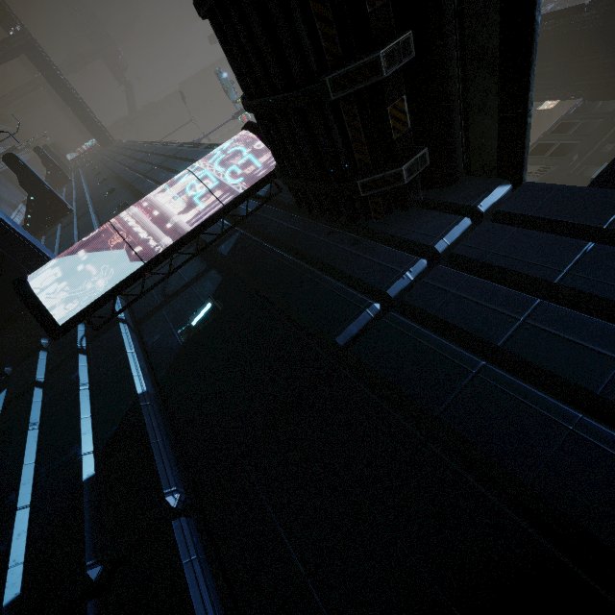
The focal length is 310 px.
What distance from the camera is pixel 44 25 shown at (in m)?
75.2

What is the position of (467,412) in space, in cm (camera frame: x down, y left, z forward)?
(90, -138, 264)

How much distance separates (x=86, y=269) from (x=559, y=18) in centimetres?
3406

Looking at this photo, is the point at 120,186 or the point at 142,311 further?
the point at 120,186

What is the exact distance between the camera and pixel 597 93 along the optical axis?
74.5ft

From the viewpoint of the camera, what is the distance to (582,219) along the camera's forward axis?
350 cm

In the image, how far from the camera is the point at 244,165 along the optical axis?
10.3m

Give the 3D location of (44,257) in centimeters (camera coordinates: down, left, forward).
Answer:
(-144, 748, 875)

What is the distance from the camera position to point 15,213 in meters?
26.1

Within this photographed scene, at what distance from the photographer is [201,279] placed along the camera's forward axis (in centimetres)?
664

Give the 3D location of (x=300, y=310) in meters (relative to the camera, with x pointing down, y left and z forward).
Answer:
(0.05, 0.10, 4.37)

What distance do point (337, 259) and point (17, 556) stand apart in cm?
541

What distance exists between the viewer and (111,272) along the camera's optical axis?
8.90 metres

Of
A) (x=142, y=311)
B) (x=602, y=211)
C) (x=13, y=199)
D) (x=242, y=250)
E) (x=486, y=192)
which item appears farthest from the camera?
(x=13, y=199)

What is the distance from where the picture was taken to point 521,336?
2.89 m

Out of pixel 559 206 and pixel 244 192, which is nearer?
pixel 559 206

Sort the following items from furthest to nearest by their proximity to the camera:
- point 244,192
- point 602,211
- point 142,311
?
point 244,192 → point 142,311 → point 602,211

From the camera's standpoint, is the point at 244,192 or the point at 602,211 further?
the point at 244,192

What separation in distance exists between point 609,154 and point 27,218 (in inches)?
1492

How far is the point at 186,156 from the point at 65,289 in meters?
10.3

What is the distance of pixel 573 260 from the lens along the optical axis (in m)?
3.20

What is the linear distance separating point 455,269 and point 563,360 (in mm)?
1709

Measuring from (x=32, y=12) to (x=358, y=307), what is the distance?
119 meters
